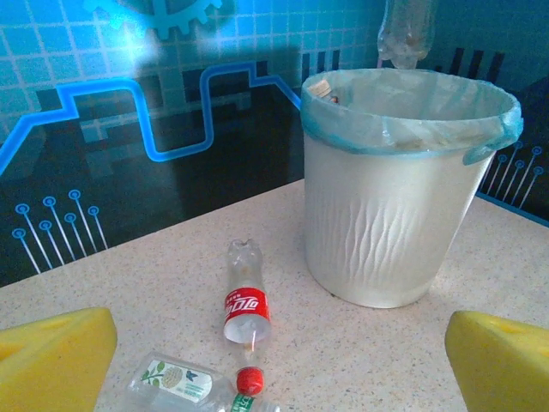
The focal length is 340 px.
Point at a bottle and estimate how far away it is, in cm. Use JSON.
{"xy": [246, 330], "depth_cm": 42.2}
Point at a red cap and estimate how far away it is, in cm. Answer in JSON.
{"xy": [250, 377], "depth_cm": 37.2}
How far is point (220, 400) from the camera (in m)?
0.35
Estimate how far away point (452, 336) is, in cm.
9.0
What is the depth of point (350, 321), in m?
0.49
